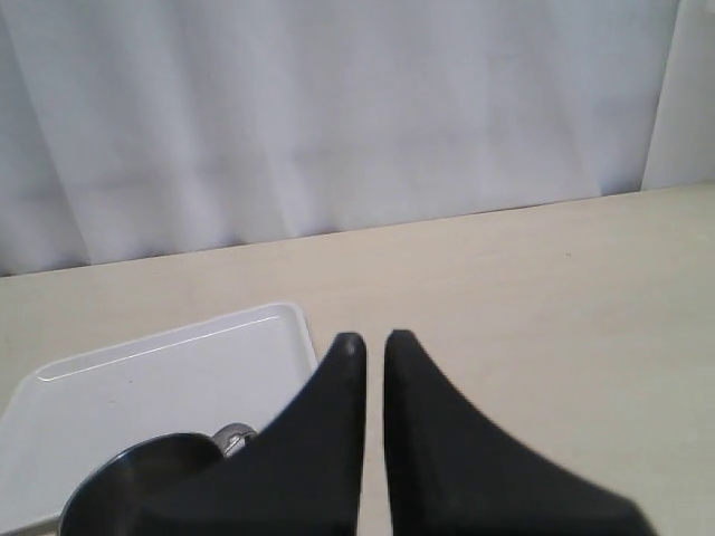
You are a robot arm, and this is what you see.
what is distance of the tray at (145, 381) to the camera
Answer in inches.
19.5 in
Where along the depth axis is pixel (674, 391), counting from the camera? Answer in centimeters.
39.6 cm
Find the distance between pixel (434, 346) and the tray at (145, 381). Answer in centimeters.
25.9 cm
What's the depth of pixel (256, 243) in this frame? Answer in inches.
29.0 in
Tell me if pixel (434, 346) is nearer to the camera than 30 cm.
no
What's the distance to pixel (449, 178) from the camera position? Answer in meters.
0.692 m
